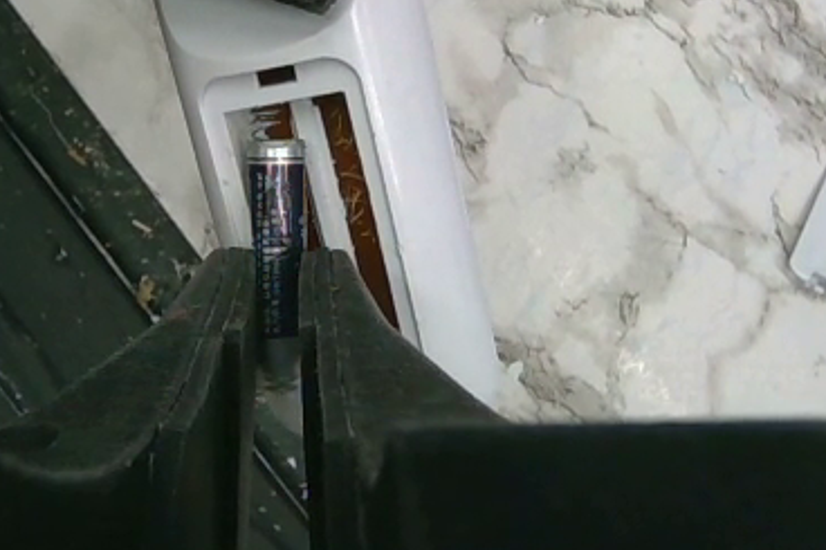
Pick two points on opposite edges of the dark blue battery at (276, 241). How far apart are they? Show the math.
Actual span ~ 4.2 cm
Opposite edges: (276, 140), (276, 385)
Span in the image = 385 - 140 = 245 px
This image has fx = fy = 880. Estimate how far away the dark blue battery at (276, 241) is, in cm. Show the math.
Distance from the camera = focal length * actual span / span in the image = 880 * 4.2 / 245 = 15.1 cm
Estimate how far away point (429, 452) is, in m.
0.035
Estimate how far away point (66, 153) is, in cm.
35.3
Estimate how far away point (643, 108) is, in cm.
35.4
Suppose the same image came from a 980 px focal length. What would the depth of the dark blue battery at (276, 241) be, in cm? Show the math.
Distance from the camera = focal length * actual span / span in the image = 980 * 4.2 / 245 = 16.8 cm
